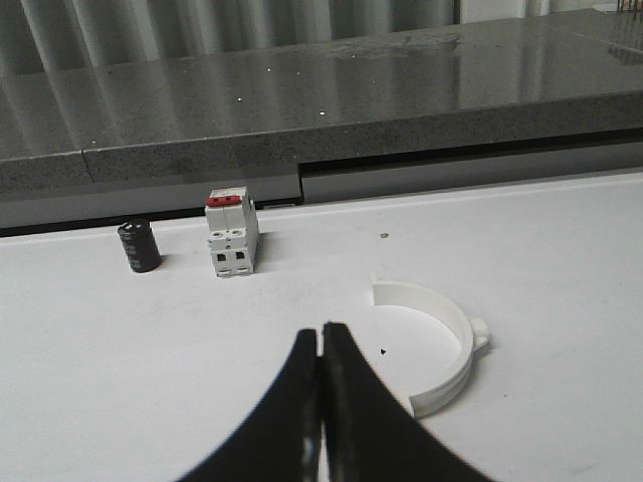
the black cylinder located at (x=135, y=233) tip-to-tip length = 5 centimetres
